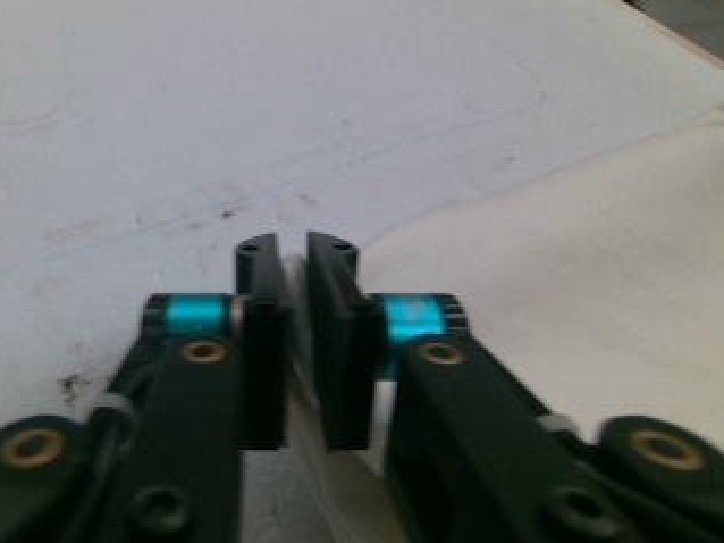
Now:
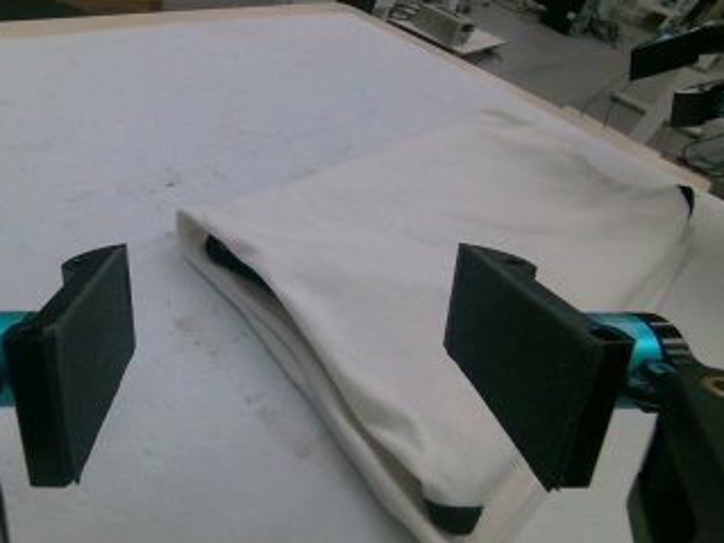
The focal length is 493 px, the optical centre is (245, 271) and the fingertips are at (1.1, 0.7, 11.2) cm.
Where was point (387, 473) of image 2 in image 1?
out of view
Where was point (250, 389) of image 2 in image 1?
out of view
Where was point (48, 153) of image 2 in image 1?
[42, 139]
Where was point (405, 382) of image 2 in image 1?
out of view
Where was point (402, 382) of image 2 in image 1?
out of view
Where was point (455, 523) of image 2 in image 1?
out of view
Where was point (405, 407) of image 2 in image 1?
out of view
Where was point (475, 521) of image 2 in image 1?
out of view
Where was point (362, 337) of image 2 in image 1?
out of view
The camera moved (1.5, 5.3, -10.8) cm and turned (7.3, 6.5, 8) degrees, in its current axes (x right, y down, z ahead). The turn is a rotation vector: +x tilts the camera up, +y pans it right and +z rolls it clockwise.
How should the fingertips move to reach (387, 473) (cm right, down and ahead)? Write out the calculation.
Same point in image 1: out of view, so can't triangulate
Depth ≈ 17.3 cm
Right of the camera = (x - centre x) * depth / focal length = (387 - 245) * 17.3 / 493 = 5.0 cm
Down from the camera = (y - centre y) * depth / focal length = (473 - 271) * 17.3 / 493 = 7.1 cm
From the fingertips = (right, down, depth) - fingertips = (5.0, 7.1, 17.3) - (1.1, 0.7, 11.2) = (3.9, 6.4, 6.1) cm
Is that point where the fingertips would close? no
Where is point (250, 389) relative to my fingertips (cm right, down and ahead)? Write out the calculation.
Same point in image 1: out of view, so can't triangulate
Depth ≈ 19.1 cm
Right of the camera = (x - centre x) * depth / focal length = (250 - 245) * 19.1 / 493 = 0.2 cm
Down from the camera = (y - centre y) * depth / focal length = (389 - 271) * 19.1 / 493 = 4.6 cm
From the fingertips = (right, down, depth) - fingertips = (0.2, 4.6, 19.1) - (1.1, 0.7, 11.2) = (-0.9, 3.9, 7.9) cm
Is that point where the fingertips would close? no
